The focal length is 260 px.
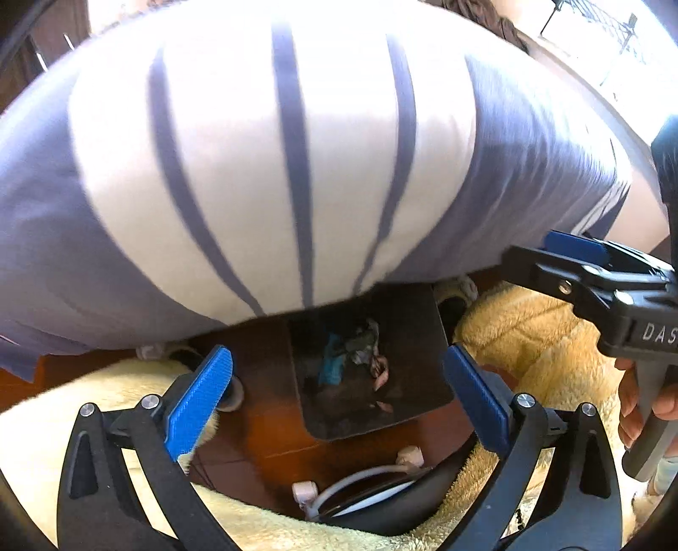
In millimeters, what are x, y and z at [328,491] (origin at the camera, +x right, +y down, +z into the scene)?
(-20, 370, 328)

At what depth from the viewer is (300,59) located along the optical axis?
7.9 cm

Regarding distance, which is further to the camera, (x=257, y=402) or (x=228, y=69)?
(x=257, y=402)

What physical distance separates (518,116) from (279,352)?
49.9 cm

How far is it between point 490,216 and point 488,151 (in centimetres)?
7.1

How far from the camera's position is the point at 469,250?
0.252 m

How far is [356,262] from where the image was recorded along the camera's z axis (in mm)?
209

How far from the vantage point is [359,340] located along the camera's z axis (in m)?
0.475

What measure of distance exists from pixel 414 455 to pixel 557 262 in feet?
1.572

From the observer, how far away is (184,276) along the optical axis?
0.140m

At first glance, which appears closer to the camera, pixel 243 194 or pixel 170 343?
pixel 243 194

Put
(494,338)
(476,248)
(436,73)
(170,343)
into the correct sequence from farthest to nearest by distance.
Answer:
1. (170,343)
2. (494,338)
3. (476,248)
4. (436,73)

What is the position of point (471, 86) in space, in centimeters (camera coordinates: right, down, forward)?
(7.3, -10.4, 10.4)

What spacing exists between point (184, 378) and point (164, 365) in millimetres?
277

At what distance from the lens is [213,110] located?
78 millimetres

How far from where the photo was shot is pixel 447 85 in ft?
0.328

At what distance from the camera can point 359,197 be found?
0.134m
